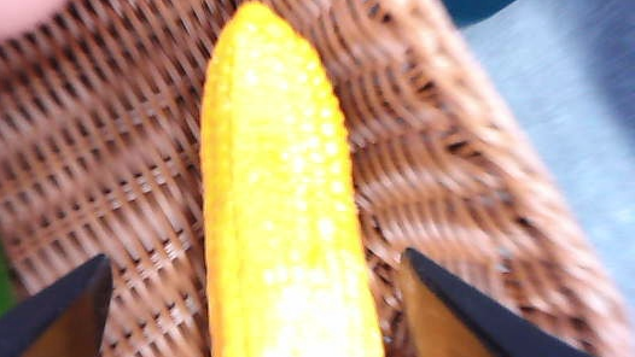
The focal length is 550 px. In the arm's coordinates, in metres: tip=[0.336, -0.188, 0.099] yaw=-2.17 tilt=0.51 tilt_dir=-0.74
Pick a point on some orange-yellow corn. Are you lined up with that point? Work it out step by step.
Orange-yellow corn: at (287, 244)
Going straight down, the gripper lands at: (254, 258)
Gap right in the picture ~ 0.009 m
Gap up in the picture ~ 0.003 m
Picture right, in the arm's axes = (cos(yaw), sin(yaw)) = (cos(-2.17), sin(-2.17)) = (-0.564, -0.826)
Picture up, in the arm's axes = (-sin(yaw), cos(yaw)) = (0.826, -0.564)
Move = gap right * picture right + gap up * picture up = 0.009 * (-0.564, -0.826) + 0.003 * (0.826, -0.564) = (-0.003, -0.009) m
Target = tip + move = (0.336, -0.188) + (-0.003, -0.009) = (0.333, -0.197) m
Distance to move = sqrt((-0.003)**2 + (-0.009)**2) = 0.009 m
Lined up (within 0.02 m)? 0.009 < 0.02, so yes
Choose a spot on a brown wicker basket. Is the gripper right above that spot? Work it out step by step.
Brown wicker basket: at (430, 111)
Going straight down, the gripper lands at: (254, 258)
Gap right in the picture ~ 0.048 m
Gap up in the picture ~ 0.039 m
Picture right, in the arm's axes = (cos(yaw), sin(yaw)) = (cos(-2.17), sin(-2.17)) = (-0.564, -0.826)
Picture up, in the arm's axes = (-sin(yaw), cos(yaw)) = (0.826, -0.564)
Move = gap right * picture right + gap up * picture up = 0.048 * (-0.564, -0.826) + 0.039 * (0.826, -0.564) = (0.005, -0.062) m
Target = tip + move = (0.336, -0.188) + (0.005, -0.062) = (0.341, -0.250) m
Distance to move = sqrt(0.005**2 + (-0.062)**2) = 0.062 m
Lined up (within 0.02 m)? 0.062 >= 0.02, so no
